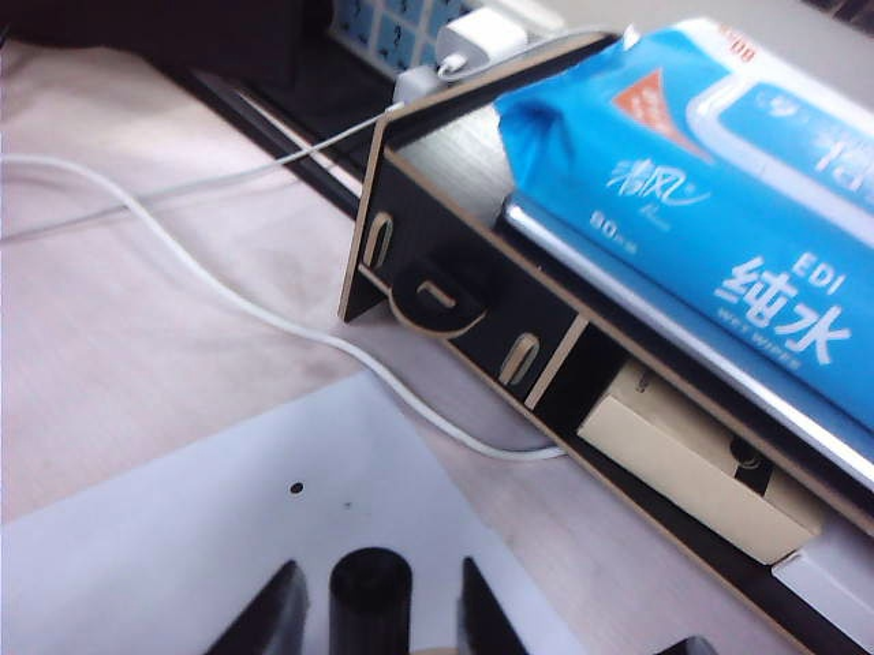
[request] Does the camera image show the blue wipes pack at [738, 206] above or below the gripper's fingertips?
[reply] Above
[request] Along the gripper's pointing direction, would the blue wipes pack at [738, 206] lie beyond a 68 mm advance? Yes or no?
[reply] Yes
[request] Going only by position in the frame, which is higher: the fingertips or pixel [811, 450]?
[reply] Pixel [811, 450]
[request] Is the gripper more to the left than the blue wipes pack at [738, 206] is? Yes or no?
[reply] Yes
